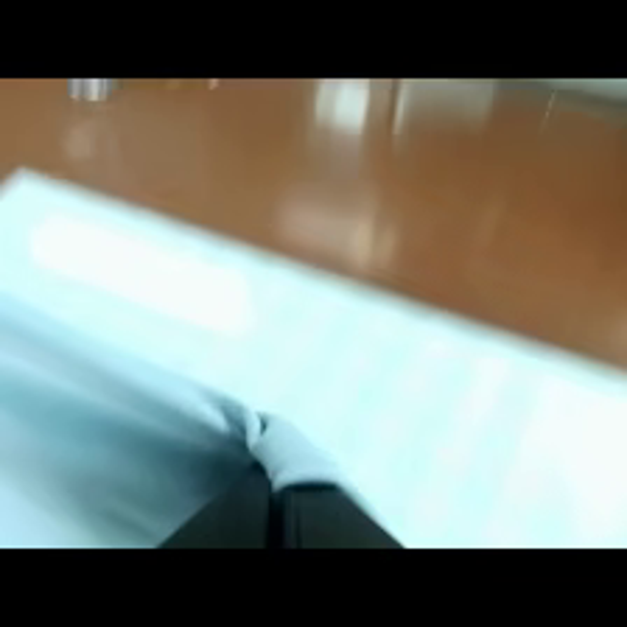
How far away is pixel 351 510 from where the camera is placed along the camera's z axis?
5.96 inches
